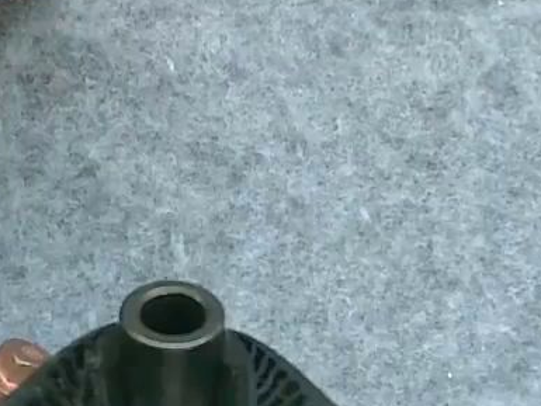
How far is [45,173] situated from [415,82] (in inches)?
3.81

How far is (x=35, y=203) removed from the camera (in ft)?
0.521

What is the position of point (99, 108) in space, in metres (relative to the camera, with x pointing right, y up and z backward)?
(-0.044, 0.024, -0.162)

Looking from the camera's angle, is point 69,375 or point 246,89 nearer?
point 69,375

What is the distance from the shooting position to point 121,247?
158 mm

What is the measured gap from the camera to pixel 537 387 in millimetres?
157

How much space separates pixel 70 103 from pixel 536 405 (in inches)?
5.44

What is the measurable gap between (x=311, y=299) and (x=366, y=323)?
1.5 cm

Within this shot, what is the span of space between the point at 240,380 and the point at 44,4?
0.365 feet

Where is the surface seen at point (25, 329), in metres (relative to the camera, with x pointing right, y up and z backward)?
(-0.061, -0.032, -0.155)

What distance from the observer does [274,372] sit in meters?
0.112

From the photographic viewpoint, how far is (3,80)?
0.162 metres

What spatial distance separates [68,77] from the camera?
16.3 centimetres

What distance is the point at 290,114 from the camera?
16.3cm

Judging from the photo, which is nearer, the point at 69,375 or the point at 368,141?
the point at 69,375

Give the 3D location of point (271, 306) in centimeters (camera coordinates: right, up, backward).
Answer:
(0.0, -2.6, -15.7)

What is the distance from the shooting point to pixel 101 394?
0.111 metres

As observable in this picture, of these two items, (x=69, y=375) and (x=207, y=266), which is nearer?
(x=69, y=375)

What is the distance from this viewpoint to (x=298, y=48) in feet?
0.541

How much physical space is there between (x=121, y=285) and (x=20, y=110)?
0.052 m
